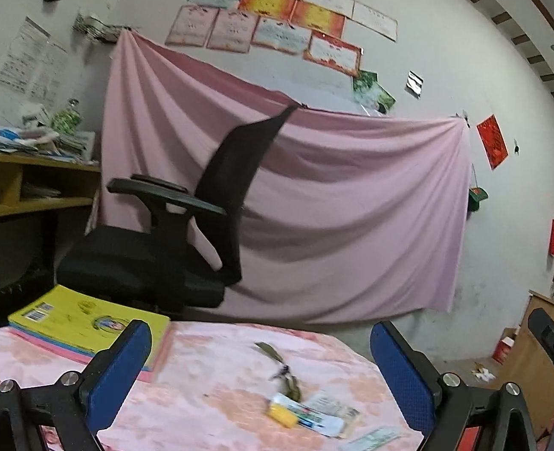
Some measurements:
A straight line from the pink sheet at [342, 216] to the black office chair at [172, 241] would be 81.3 cm long.
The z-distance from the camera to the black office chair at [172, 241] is 46.9 cm.
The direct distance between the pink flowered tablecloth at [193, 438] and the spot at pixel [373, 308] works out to 120.8 cm.
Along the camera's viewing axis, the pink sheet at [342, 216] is 111.8 cm out.
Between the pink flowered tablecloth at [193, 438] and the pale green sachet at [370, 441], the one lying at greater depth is the pale green sachet.
